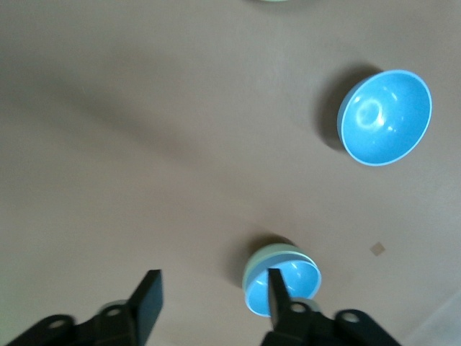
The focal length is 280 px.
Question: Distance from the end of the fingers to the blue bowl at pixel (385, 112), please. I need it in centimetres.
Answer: 38.9 cm

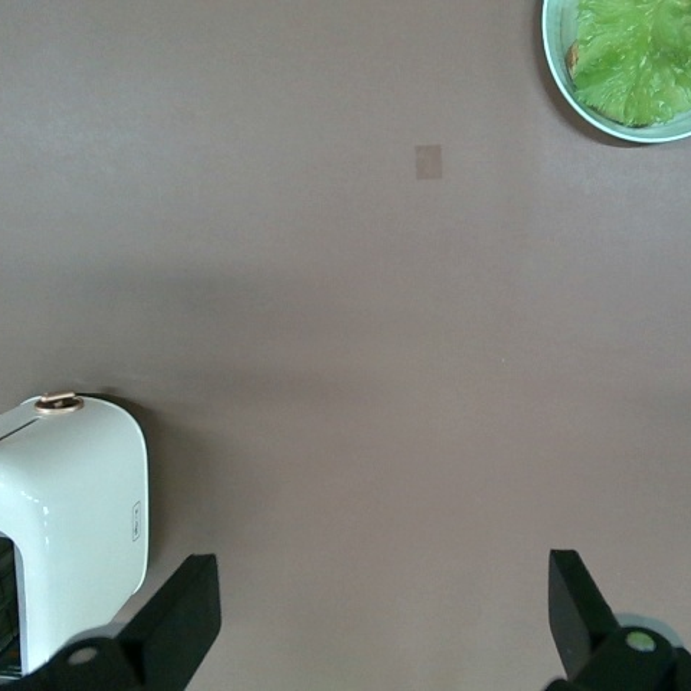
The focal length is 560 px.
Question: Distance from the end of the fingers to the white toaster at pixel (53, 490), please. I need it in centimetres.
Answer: 39.4 cm

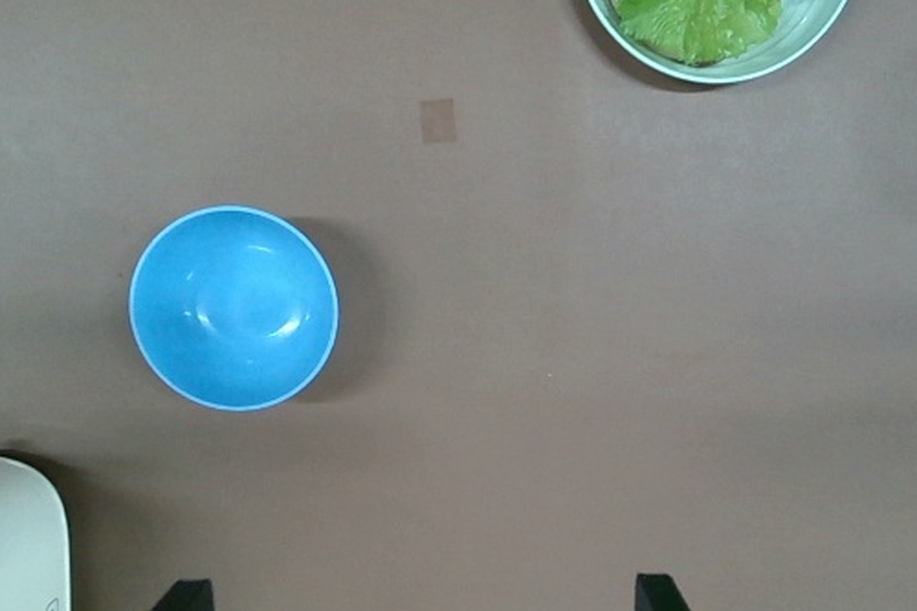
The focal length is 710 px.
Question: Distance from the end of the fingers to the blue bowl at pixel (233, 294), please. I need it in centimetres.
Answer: 38.7 cm

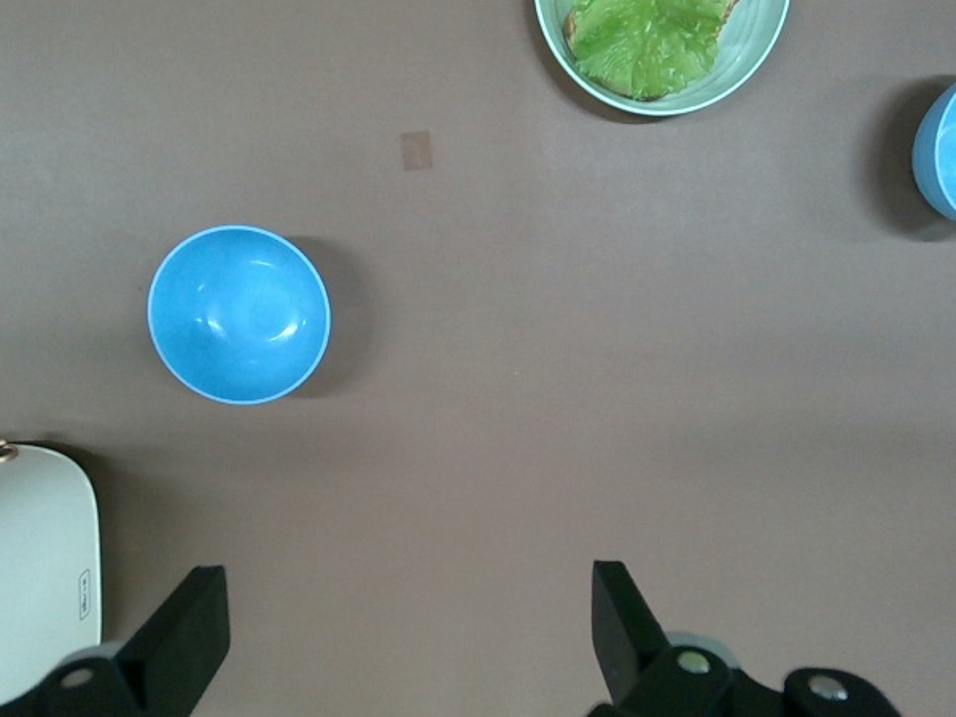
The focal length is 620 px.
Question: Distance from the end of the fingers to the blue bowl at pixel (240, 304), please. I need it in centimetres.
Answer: 38.7 cm

